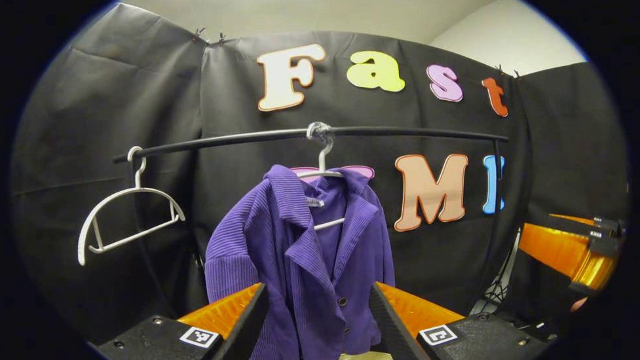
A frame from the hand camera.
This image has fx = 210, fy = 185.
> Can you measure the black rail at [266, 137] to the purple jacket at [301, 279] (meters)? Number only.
0.246
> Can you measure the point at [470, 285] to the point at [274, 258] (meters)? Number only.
0.928
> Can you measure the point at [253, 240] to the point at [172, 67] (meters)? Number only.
0.766
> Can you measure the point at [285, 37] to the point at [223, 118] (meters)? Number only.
0.511
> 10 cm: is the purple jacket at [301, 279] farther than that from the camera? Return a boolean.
true
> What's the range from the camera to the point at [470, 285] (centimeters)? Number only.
63.3
